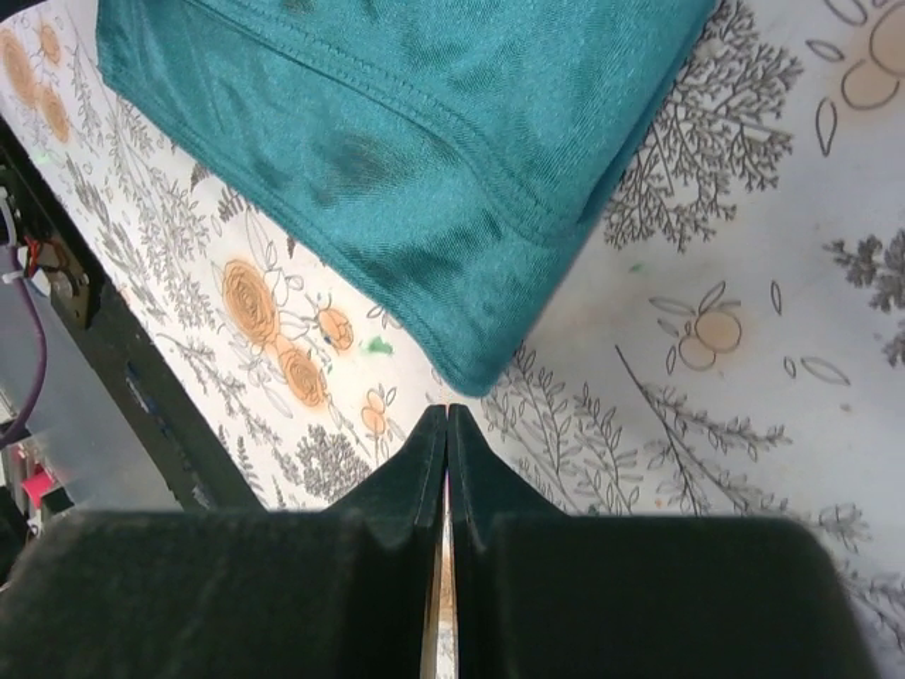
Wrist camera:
L/R offset to the cloth at x=441, y=144 from the tips, in meters? Use signs: + is right.
Answer:
-0.002
